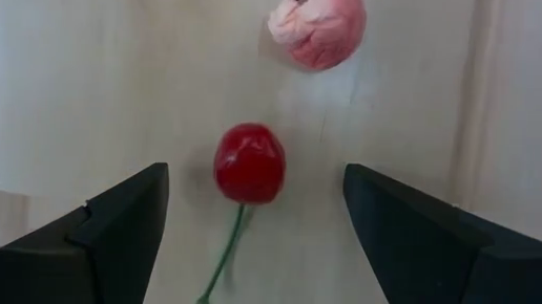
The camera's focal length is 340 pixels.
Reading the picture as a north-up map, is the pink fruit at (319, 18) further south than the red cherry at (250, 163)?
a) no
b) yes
a)
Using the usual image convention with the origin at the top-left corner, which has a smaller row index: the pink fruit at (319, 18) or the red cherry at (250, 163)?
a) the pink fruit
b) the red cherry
a)
